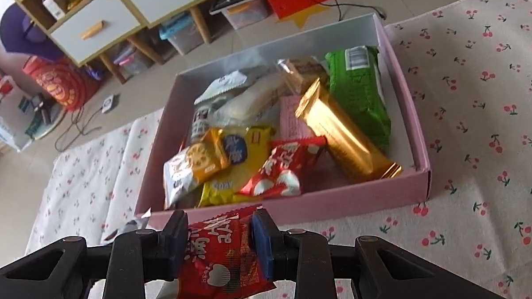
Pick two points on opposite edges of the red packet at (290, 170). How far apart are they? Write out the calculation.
Real size ~ 3.1 cm
Endpoints: (269, 156), (304, 179)
Apparent size = sqrt((304 - 269)**2 + (179 - 156)**2) = 42 px
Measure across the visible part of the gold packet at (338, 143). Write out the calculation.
Real size ~ 2.9 cm
Endpoints: (329, 153), (357, 126)
Apparent size = sqrt((357 - 329)**2 + (153 - 126)**2) = 39 px
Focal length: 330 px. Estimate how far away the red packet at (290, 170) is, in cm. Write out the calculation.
Distance = focal length * real size / apparent size = 330 * 3.1 / 42 = 24.4 cm
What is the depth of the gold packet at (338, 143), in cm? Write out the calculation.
Distance = focal length * real size / apparent size = 330 * 2.9 / 39 = 24.5 cm
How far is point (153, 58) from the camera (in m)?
1.263
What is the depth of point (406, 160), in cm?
23.5
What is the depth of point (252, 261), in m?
0.119
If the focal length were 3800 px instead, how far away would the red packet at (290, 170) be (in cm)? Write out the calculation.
Distance = focal length * real size / apparent size = 3800 * 3.1 / 42 = 280.5 cm
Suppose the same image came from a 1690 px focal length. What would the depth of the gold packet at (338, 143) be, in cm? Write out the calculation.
Distance = focal length * real size / apparent size = 1690 * 2.9 / 39 = 125.7 cm
